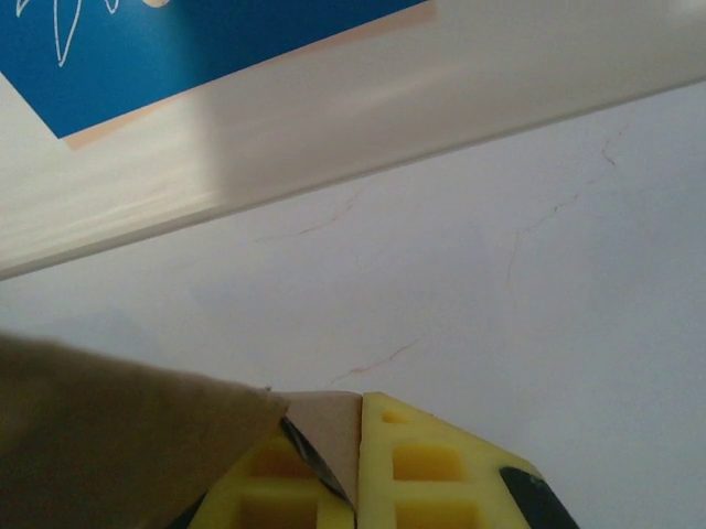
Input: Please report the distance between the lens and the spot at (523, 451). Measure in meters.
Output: 0.206 m.
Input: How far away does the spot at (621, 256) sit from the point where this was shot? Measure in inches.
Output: 10.5 in.
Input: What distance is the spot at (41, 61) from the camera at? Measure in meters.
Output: 0.413 m.
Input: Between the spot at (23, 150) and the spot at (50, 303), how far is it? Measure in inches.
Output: 6.8 in.
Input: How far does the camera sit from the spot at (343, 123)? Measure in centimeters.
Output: 44.2 cm.
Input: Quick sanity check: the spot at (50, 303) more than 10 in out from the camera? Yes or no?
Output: Yes.
